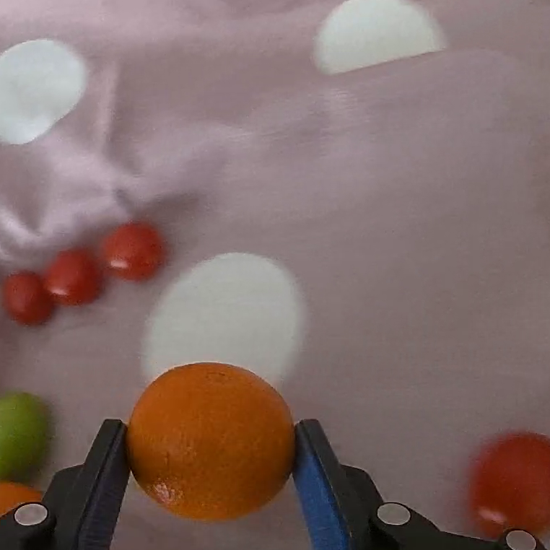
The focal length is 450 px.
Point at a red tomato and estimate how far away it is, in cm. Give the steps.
Location: (132, 249)
Edge pixels: (105, 263), (162, 242)
Span in pixels = √((162 − 105)² + (263 − 242)²) = 61 px
Real span ≈ 2.8 cm
Depth = focal length × real span ÷ span in pixels = 450 × 2.8 ÷ 61 = 20.7 cm
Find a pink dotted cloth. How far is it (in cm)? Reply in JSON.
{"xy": [437, 99], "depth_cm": 14.6}
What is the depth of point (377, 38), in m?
0.185
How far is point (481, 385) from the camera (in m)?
0.120
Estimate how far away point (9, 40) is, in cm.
21.1
